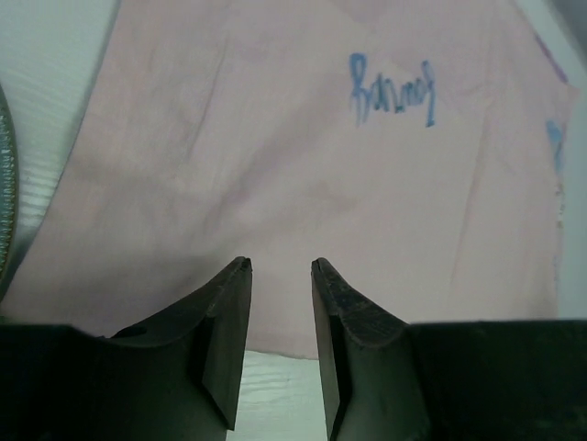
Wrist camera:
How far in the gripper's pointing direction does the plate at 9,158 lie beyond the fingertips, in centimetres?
2.0 centimetres
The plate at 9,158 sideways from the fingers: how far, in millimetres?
100 millimetres to the left
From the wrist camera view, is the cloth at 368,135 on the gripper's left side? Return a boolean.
false
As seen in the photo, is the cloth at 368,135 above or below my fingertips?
above
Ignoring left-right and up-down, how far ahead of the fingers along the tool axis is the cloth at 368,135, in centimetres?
13.2 centimetres
